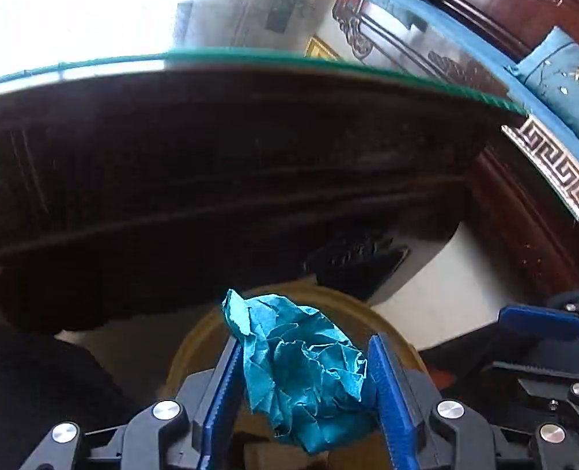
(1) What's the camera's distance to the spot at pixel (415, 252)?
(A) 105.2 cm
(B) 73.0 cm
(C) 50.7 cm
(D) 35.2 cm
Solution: C
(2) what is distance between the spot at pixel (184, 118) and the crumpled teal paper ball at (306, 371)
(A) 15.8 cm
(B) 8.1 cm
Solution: A
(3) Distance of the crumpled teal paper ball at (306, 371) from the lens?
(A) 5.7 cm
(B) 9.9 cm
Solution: B
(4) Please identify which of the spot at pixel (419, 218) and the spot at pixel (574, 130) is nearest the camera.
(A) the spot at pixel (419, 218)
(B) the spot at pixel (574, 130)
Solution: A
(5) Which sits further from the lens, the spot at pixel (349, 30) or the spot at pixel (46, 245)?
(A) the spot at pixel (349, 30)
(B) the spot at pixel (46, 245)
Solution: A
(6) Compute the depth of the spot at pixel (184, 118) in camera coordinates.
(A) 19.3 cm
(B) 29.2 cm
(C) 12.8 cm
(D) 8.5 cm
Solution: A
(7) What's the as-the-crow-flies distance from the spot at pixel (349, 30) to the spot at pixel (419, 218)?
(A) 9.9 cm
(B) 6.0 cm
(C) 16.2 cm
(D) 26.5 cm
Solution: D
